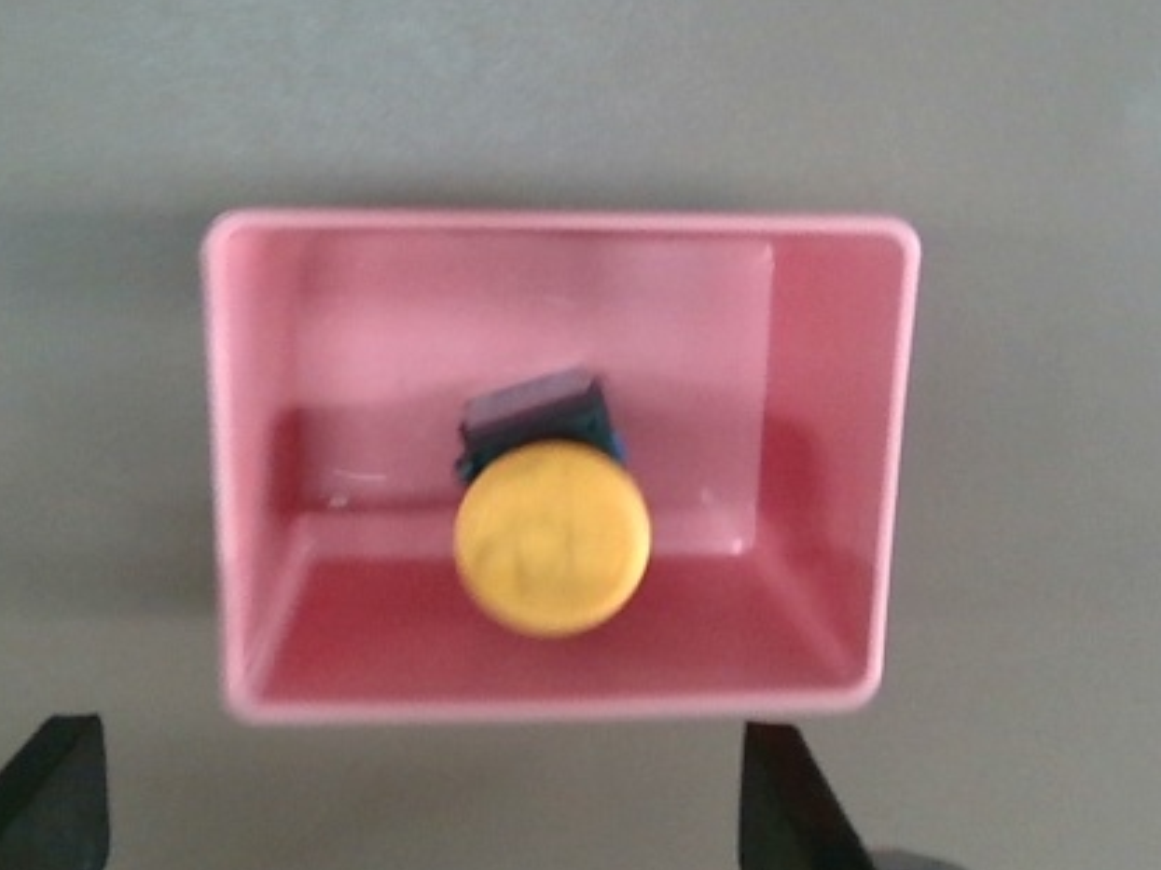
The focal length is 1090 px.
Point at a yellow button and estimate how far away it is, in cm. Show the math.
Location: (549, 527)
Endpoints: (454, 539), (650, 539)
Size in pixels = 650 − 454 = 196 px
Actual size ≈ 3.9 cm
Depth = focal length × actual size ÷ size in pixels = 1090 × 3.9 ÷ 196 = 21.7 cm
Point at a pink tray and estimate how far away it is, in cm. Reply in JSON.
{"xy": [742, 339], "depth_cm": 29.3}
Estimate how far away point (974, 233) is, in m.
0.294
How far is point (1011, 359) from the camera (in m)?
0.301
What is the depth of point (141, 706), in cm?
30.1
